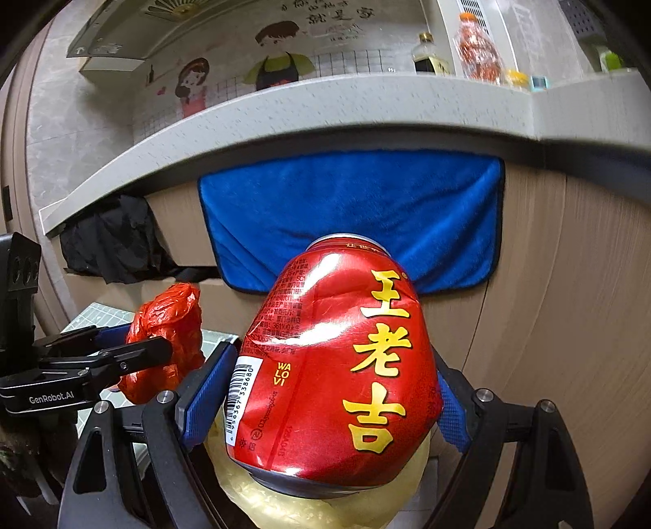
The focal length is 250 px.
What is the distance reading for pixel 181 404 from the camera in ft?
0.218

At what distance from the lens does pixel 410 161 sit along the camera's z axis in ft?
0.723

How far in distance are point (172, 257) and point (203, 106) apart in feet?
2.604

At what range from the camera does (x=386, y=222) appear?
252 mm

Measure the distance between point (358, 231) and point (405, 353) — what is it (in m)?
0.197

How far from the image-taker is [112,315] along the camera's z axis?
1.526ft

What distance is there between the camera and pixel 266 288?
325 mm

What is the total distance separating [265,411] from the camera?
0.235ft

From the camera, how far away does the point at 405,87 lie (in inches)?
6.85

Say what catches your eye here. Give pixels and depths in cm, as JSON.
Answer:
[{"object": "red herbal-tea can", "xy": [337, 366], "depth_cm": 7.9}]

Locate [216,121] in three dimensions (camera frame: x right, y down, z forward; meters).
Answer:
(-0.122, -0.175, 0.224)

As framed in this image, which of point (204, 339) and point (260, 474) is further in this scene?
point (204, 339)

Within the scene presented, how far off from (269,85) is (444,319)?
0.889m

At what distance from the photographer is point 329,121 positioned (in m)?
0.206

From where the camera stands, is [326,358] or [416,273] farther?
[416,273]

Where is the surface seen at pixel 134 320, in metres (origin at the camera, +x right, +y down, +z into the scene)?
(-0.150, 0.035, 0.153)

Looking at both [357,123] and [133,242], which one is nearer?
[357,123]
